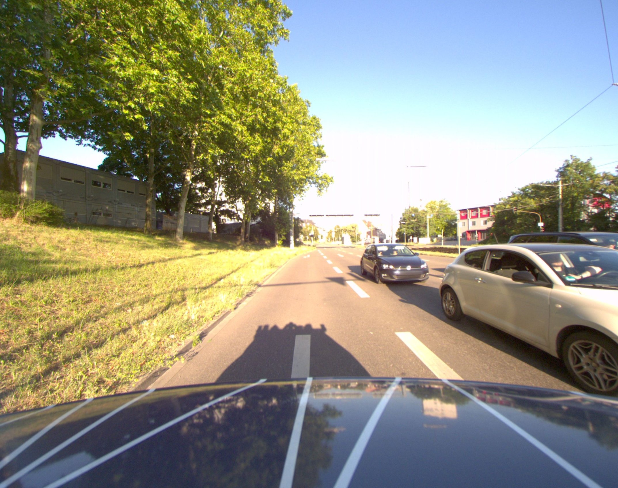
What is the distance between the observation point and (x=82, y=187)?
81.6 ft

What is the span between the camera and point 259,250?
100ft

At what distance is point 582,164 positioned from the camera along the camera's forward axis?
42.8m

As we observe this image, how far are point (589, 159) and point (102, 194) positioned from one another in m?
66.9

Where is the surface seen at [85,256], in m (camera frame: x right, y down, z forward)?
(-8.15, 0.48, 9.58)

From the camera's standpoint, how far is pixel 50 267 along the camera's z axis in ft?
24.3

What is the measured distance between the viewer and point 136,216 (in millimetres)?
29773

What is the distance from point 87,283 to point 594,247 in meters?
12.5

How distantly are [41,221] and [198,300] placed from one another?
905 cm

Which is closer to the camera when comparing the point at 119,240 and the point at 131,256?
the point at 131,256

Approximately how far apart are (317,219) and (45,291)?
123ft

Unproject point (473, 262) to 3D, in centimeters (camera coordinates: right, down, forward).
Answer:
(290, 32, 461)

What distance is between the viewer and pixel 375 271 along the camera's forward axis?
959 cm

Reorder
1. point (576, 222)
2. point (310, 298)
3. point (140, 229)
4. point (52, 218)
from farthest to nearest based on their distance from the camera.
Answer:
point (576, 222) → point (140, 229) → point (52, 218) → point (310, 298)

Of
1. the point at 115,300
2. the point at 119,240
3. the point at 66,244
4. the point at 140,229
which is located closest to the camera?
the point at 115,300

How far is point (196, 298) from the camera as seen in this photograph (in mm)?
7779

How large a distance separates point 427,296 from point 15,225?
15.2 m

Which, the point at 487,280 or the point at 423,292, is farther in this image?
the point at 423,292

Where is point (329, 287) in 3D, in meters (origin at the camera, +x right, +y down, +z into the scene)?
(0.75, 1.61, 9.60)

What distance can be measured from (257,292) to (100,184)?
28952mm

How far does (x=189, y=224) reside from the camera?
37.7 meters

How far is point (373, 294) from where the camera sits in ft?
26.9

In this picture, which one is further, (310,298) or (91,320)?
(310,298)
